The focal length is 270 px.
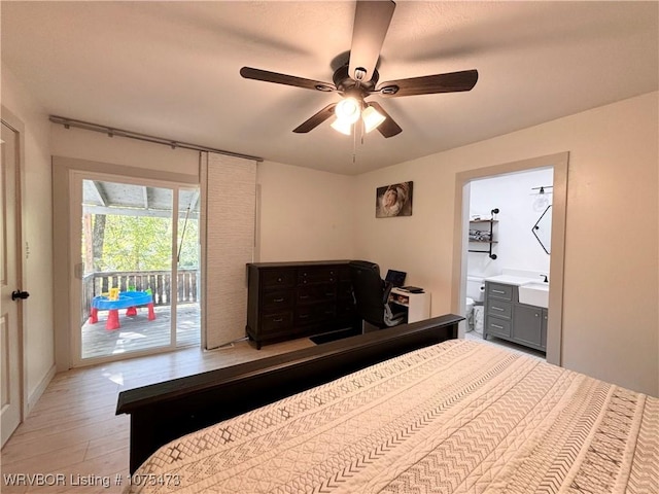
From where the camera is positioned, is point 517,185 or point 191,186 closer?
point 191,186

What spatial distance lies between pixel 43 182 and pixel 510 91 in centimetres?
373

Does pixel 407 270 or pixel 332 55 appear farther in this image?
pixel 407 270

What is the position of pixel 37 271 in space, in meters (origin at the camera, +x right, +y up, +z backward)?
(-2.35, -0.19, -2.18)

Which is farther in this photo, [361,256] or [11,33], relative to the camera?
[361,256]

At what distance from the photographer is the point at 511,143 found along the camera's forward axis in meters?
2.54

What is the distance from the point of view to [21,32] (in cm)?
140

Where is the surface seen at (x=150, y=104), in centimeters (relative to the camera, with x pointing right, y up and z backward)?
(-141, 113, -214)

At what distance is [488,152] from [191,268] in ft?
11.6

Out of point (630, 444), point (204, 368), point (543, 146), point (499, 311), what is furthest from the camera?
point (499, 311)

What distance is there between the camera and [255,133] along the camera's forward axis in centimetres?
268

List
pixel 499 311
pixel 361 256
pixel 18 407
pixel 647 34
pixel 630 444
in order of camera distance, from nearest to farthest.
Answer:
pixel 630 444, pixel 647 34, pixel 18 407, pixel 499 311, pixel 361 256

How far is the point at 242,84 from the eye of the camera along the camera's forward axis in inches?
72.6

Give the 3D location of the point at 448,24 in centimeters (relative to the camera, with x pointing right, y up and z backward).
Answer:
(57, 107, -129)

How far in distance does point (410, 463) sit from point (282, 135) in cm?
271

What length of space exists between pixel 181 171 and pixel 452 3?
9.68ft

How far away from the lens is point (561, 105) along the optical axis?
2025 mm

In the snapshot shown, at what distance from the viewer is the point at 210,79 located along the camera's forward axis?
179cm

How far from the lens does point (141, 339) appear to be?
3.10 metres

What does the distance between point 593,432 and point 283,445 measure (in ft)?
3.61

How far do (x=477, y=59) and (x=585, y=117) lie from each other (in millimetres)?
1286

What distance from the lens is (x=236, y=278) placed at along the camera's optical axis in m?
3.41

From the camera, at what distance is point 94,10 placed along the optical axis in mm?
1263
